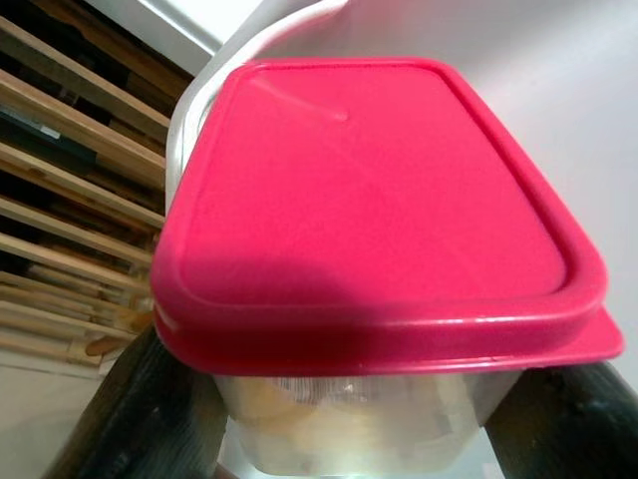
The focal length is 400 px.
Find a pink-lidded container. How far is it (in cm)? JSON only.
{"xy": [371, 259], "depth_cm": 5.7}
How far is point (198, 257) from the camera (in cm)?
5.7
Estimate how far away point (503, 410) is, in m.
0.072
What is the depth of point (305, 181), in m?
0.067
